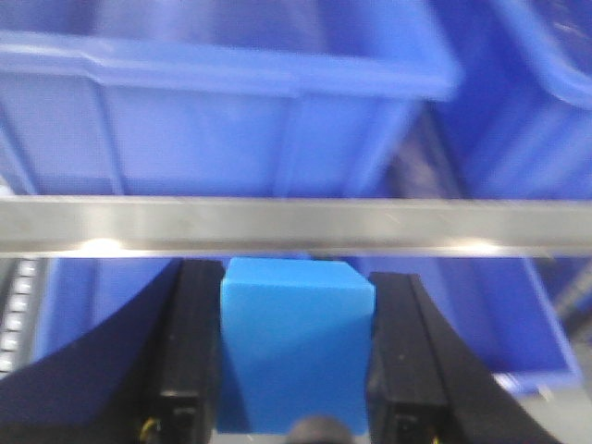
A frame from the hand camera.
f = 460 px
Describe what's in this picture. A gripper with dark fingers holds a light blue block in front of a metal rack with blue plastic bins.
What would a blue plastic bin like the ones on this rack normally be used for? It's normally used for storing and sorting parts or other items.
Is the blue block seen at [296, 355] in excess of 7.1cm from the lens? Yep
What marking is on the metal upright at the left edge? A column of slots or holes
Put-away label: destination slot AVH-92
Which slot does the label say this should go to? The label says it should go to slot AVH-92.
